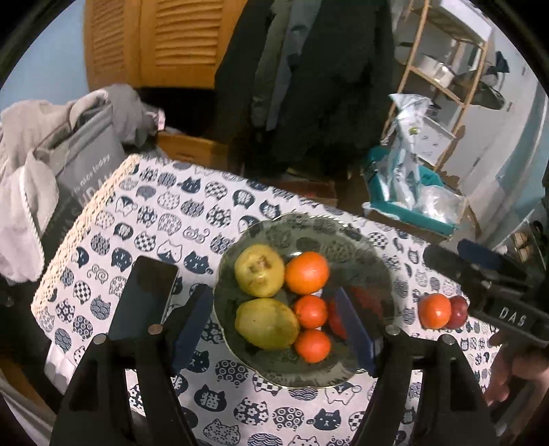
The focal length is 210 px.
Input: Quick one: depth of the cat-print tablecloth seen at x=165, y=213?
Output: About 33.0 cm.
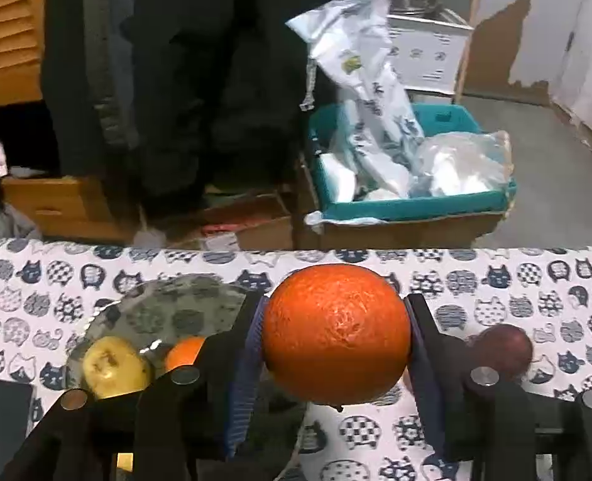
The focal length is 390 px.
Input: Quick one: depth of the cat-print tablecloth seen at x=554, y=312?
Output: About 42.0 cm.
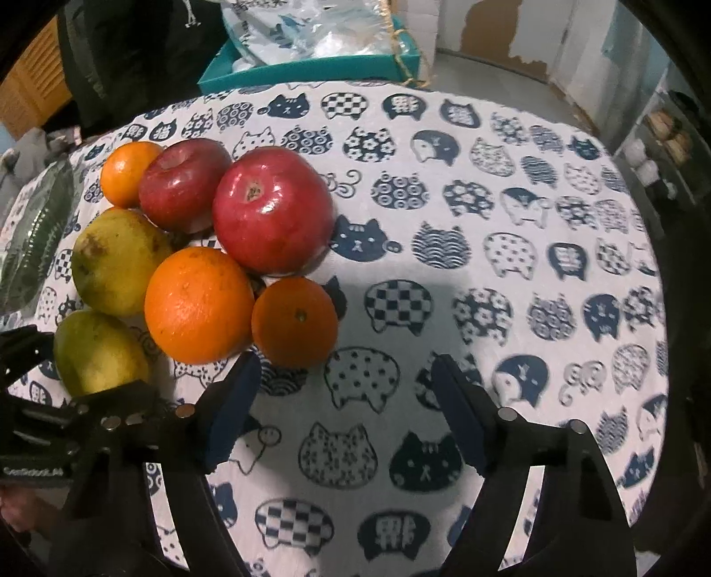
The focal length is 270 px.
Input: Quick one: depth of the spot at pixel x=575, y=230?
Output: About 15.9 cm.
